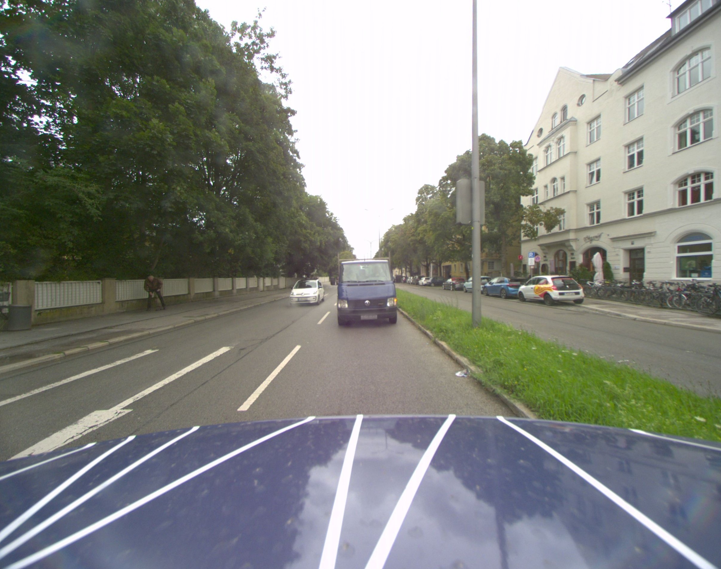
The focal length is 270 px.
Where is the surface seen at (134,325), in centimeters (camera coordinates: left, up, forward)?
(816, -146, 986)

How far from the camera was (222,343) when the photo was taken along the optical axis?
7.27 meters

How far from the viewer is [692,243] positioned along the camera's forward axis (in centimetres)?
1632

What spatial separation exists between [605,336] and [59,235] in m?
17.2

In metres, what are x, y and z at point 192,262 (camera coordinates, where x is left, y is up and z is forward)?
(10.56, 1.42, 17.06)

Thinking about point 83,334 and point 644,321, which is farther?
point 644,321

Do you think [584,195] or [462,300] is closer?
[462,300]

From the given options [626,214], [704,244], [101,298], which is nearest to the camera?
[101,298]

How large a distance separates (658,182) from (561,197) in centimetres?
807

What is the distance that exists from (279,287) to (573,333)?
3124 centimetres

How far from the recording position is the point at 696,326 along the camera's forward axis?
8536mm

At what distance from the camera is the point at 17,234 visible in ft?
26.6

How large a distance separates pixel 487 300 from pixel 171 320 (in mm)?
18303

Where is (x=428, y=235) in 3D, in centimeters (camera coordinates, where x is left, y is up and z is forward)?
(-960, 696, 3883)

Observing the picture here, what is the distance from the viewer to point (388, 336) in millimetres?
7589

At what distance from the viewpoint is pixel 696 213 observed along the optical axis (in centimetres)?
1587

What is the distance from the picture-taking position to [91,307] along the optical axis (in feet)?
35.0

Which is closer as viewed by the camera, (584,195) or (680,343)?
(680,343)

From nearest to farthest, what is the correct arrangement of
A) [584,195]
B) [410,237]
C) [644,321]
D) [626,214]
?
[644,321] < [626,214] < [584,195] < [410,237]

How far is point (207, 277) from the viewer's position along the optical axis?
1881cm

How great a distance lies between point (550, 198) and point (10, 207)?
35571 millimetres

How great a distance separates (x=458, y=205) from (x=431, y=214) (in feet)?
96.2

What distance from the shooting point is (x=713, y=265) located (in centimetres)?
1513
